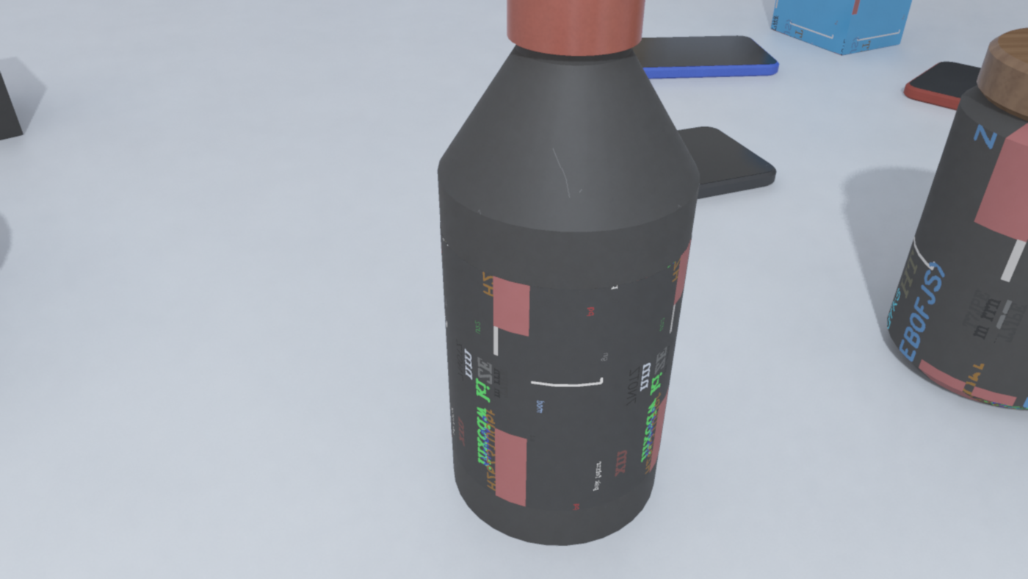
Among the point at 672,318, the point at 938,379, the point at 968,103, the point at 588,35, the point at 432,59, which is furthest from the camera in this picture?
the point at 432,59

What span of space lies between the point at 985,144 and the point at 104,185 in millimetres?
396

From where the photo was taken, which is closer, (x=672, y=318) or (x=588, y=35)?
(x=588, y=35)

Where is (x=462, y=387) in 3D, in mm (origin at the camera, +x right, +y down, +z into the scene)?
(-14, 26, 210)

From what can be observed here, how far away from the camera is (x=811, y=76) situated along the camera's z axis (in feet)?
1.823

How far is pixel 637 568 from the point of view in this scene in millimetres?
219

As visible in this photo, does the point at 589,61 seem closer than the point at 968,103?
Yes

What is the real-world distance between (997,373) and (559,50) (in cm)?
19.6

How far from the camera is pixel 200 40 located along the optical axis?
0.618 m

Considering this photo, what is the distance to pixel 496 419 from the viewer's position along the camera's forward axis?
204 mm

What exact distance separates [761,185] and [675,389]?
17.3 centimetres

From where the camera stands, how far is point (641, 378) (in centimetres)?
19.8

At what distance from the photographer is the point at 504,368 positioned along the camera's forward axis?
19.3cm

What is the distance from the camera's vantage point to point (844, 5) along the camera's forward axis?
0.580 m

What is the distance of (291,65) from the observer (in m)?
0.570

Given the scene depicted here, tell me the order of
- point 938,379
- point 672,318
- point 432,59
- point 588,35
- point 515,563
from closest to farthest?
point 588,35, point 672,318, point 515,563, point 938,379, point 432,59

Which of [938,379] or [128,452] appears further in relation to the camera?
[938,379]

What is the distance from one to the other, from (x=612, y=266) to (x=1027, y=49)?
6.42 inches

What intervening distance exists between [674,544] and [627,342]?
0.242 feet

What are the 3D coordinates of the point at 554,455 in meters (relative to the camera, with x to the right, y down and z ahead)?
(0.011, 0.043, 0.204)

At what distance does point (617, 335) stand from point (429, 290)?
0.159 m

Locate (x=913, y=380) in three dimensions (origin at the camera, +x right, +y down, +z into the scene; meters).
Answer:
(0.145, 0.033, 0.285)

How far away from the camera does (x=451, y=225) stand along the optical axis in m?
0.185
